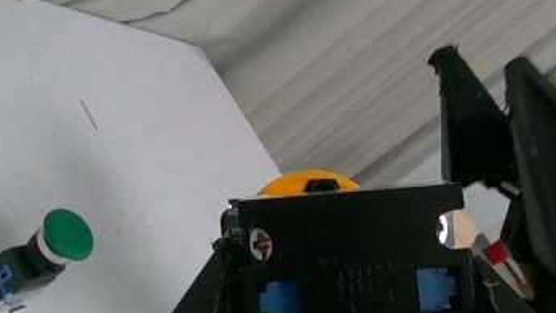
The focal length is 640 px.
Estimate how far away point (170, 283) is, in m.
0.59
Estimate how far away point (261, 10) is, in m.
0.95
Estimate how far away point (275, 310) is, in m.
0.09
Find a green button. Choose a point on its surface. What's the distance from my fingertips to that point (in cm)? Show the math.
Where the fingertips would meet: at (339, 253), depth ≈ 10.2 cm
Green button: at (67, 233), depth ≈ 41.3 cm
Ahead = object depth − fingertip depth = 41.3 − 10.2 = 31.1 cm
Right of the fingertips ≈ -14.9 cm
Down from the fingertips ≈ 5.3 cm
Straight-line distance = √(ahead² + right² + down²) = √(31.1² + (-14.9)² + 5.3²) = 34.9 cm
